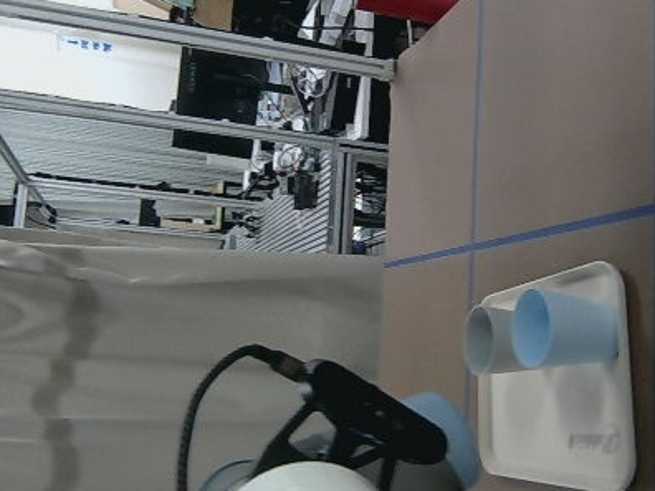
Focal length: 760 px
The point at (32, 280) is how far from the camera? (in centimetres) 183.3 centimetres
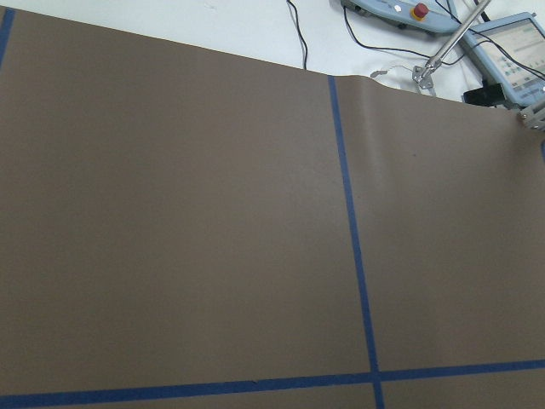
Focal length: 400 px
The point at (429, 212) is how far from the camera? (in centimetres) 53.3 centimetres
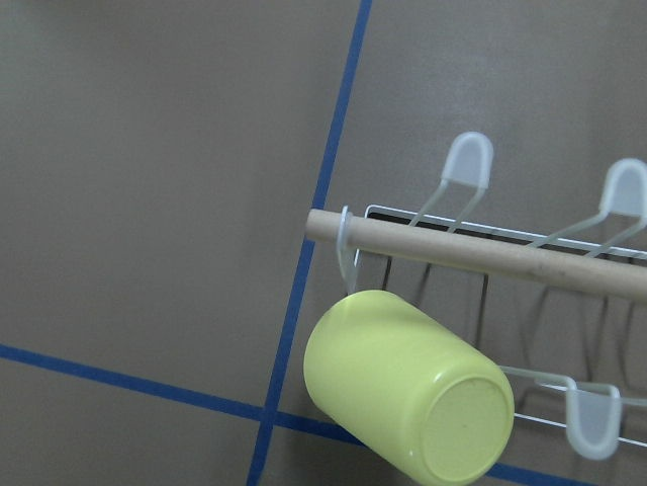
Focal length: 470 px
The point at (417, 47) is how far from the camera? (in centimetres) 40.7 centimetres
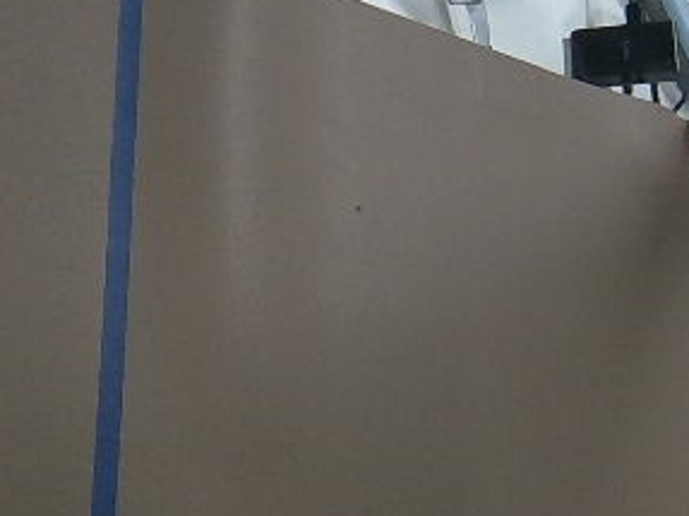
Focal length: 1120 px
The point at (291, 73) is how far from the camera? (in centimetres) 53.1 centimetres
